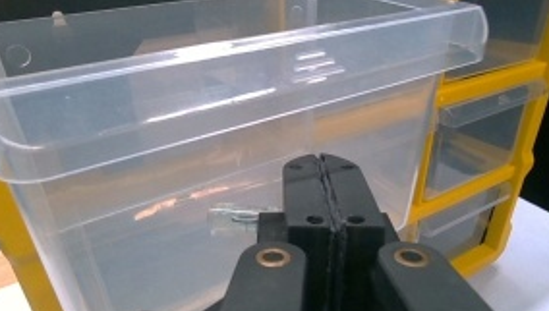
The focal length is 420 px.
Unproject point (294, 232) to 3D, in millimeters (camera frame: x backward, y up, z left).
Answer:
(-84, -15, -4)

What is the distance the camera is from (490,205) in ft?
1.210

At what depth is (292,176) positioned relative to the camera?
0.367 feet

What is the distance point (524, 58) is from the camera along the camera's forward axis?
328 millimetres

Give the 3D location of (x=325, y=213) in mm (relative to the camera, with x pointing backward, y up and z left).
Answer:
(-88, -12, -11)

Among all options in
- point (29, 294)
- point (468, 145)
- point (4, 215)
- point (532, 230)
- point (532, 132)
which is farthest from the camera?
point (532, 230)

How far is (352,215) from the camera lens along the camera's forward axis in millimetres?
86

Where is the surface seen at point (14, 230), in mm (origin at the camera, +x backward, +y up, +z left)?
(-163, -30, 102)

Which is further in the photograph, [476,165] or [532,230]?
[532,230]

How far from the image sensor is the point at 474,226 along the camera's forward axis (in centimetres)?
39.9

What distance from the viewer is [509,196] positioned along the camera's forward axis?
38.3 centimetres

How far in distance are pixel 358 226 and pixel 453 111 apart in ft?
0.768

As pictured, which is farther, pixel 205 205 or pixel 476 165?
pixel 476 165

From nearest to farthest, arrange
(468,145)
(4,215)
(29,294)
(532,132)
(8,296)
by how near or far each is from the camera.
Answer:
1. (4,215)
2. (29,294)
3. (468,145)
4. (532,132)
5. (8,296)

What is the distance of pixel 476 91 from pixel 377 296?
0.266 m

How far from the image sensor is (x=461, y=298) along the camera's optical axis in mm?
62

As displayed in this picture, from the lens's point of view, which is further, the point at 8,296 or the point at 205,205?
the point at 8,296

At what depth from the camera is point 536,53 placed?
1.083ft

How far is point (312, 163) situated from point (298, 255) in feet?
0.176

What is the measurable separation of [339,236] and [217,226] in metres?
0.056

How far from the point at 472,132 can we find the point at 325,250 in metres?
0.289

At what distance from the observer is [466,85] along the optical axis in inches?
11.48
